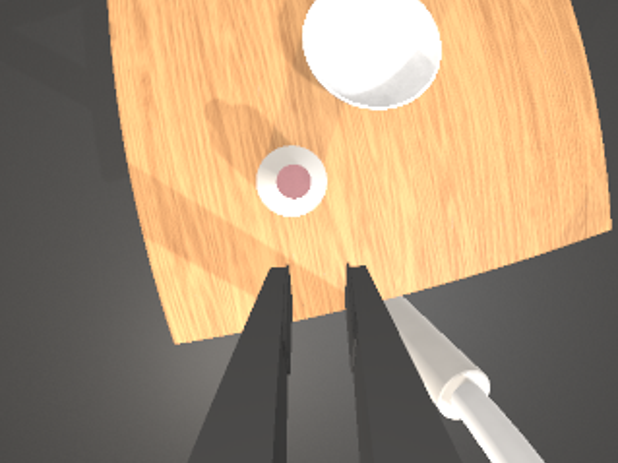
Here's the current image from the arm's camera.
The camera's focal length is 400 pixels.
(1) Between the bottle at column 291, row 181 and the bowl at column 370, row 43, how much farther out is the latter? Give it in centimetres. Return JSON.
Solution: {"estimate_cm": 13.8}
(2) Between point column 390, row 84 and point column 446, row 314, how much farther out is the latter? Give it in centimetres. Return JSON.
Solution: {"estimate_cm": 73.2}
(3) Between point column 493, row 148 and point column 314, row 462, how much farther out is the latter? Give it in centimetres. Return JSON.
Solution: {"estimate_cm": 74.1}
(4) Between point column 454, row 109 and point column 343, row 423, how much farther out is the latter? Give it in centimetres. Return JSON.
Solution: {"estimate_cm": 73.7}
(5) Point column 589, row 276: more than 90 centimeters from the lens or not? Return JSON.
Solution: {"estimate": true}
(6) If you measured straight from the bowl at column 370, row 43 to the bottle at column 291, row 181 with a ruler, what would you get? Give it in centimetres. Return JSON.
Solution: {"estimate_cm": 26.3}
